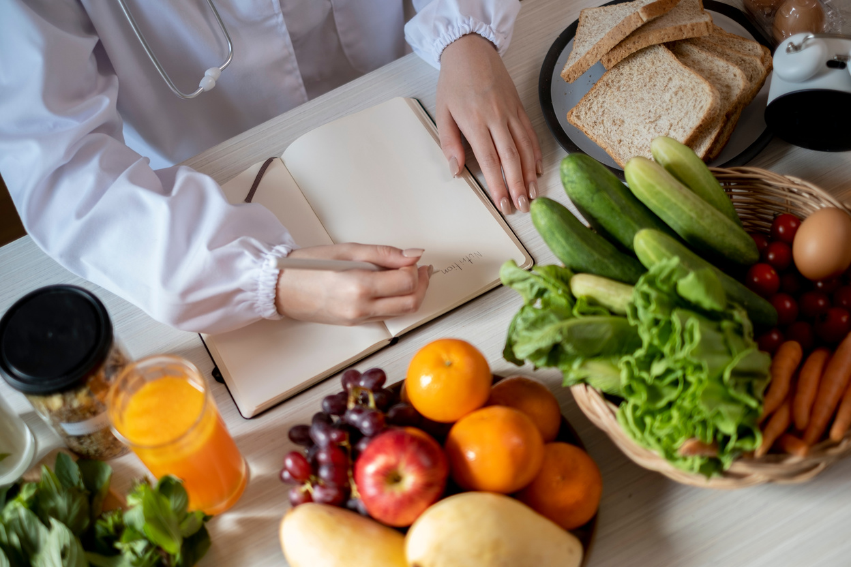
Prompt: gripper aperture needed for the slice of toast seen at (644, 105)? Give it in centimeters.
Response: 9.8 centimeters

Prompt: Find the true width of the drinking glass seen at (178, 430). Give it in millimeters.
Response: 64 millimeters

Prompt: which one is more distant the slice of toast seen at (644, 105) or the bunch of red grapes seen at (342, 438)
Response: The slice of toast

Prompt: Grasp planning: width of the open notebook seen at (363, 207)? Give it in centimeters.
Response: 30.8 centimeters

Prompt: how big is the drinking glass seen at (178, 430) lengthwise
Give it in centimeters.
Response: 12.1 centimeters

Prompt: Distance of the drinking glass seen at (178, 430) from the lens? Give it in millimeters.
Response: 530 millimeters

